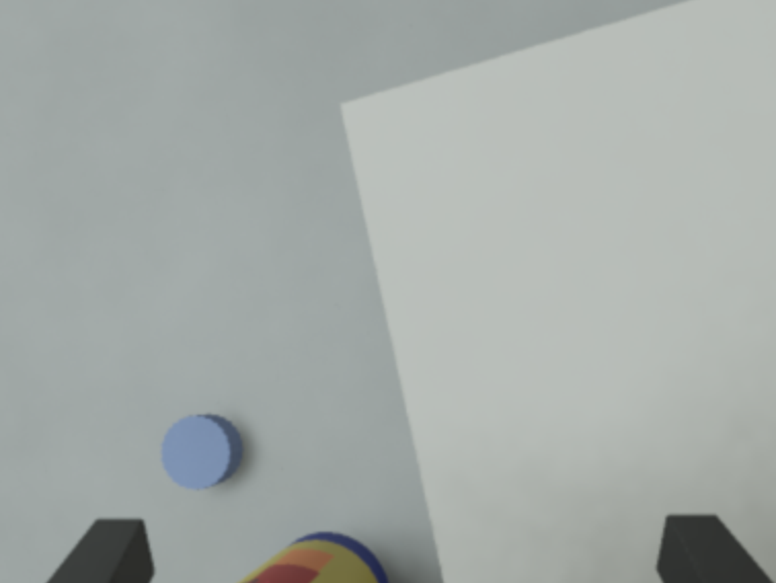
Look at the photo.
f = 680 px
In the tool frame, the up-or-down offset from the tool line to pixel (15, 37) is 7 cm up.
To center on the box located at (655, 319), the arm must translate right.
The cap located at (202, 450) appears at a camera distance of 26 cm.
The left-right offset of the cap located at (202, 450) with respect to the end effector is 7 cm left.
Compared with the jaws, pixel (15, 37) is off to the left.
